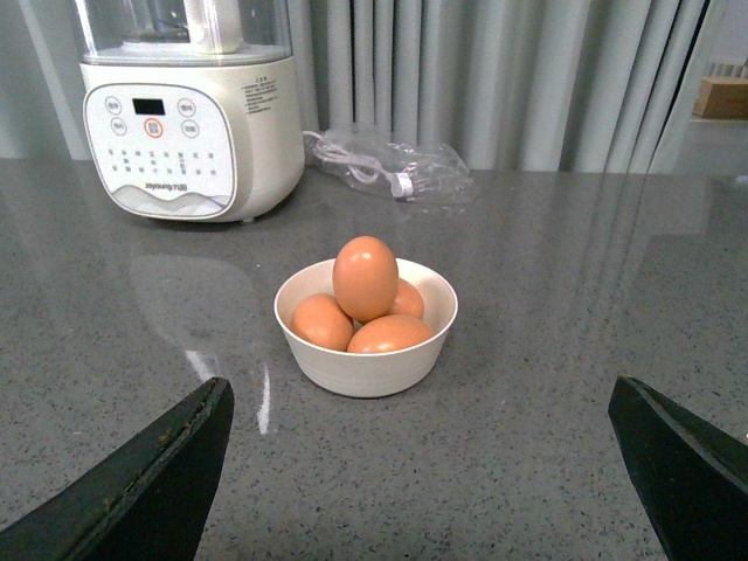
width of the egg at column 365, row 269 in scene ... 4cm.
distance from the white bowl at column 352, row 374 to the egg at column 365, row 269 ... 6cm.
the white bowl depth estimate ... 27cm.
